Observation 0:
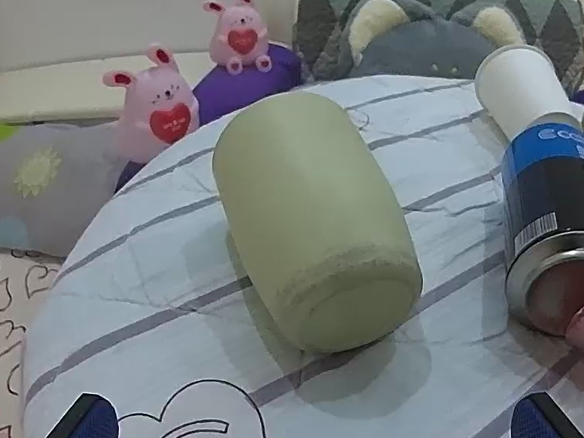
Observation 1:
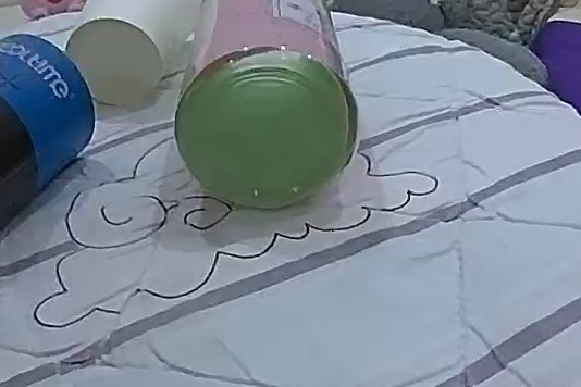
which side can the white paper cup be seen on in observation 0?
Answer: right
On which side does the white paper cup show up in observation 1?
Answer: left
